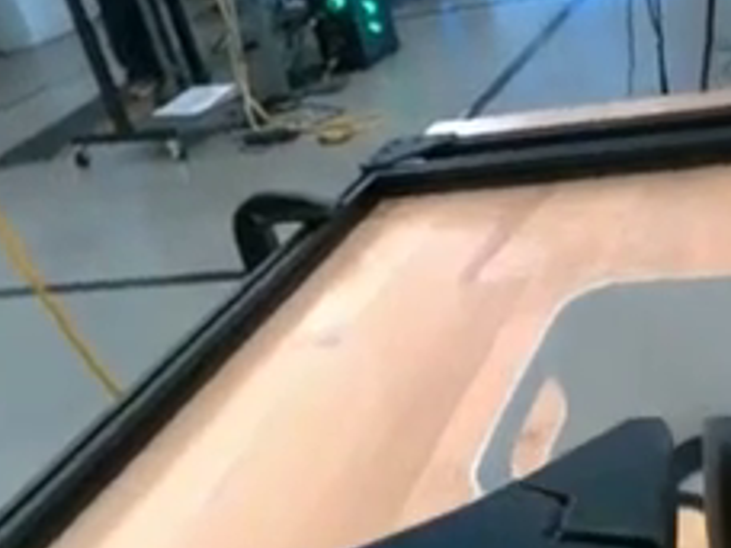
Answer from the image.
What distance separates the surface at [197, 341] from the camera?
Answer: 61.0 cm.
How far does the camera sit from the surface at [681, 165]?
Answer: 68.7 cm.
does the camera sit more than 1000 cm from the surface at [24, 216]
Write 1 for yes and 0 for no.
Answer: 0
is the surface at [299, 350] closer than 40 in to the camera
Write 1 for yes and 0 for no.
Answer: 1
